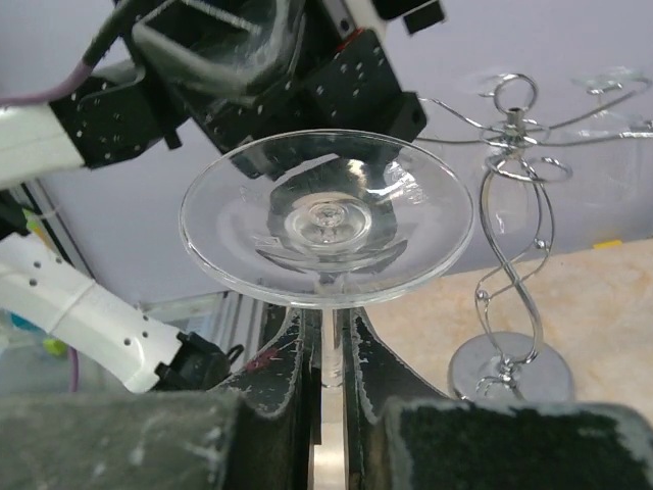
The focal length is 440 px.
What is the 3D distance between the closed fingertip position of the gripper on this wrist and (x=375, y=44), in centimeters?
15.1

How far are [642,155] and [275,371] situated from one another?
825 mm

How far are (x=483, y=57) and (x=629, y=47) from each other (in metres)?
0.212

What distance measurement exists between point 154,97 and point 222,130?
0.373 ft

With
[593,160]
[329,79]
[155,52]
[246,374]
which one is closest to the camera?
[246,374]

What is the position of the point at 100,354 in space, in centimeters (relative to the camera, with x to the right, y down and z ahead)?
(-22.6, 11.0, 44.7)

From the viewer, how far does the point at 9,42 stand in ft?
1.950

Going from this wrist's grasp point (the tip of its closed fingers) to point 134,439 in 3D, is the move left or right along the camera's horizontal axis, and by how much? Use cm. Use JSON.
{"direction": "left", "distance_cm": 1.6}

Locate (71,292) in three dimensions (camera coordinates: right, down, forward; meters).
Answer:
(-0.247, 0.046, 0.436)

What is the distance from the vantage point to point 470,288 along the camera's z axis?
2.279ft

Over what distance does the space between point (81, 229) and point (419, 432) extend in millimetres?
817

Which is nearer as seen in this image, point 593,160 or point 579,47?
point 579,47

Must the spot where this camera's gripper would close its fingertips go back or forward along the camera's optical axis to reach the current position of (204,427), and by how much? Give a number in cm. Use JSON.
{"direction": "back", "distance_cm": 11.6}

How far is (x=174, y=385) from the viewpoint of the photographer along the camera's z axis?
1.486ft

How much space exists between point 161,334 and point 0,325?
1.796 ft

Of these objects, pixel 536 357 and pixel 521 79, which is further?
pixel 521 79

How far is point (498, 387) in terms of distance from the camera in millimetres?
513

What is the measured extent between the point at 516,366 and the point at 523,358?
1.5 cm

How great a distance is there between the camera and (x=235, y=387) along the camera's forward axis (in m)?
0.078

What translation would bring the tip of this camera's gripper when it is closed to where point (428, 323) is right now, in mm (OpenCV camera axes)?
(149, 95, 501)

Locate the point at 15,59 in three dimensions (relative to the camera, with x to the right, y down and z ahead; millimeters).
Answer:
(-418, -249, 607)

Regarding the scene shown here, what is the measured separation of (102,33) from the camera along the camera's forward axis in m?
0.264

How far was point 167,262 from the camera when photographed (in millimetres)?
777

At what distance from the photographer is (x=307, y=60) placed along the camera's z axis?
0.222 meters

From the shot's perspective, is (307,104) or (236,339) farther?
(236,339)

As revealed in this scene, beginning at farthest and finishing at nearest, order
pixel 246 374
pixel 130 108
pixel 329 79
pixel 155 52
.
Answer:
pixel 130 108 > pixel 329 79 > pixel 155 52 > pixel 246 374

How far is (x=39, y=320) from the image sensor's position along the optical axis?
1.412 ft
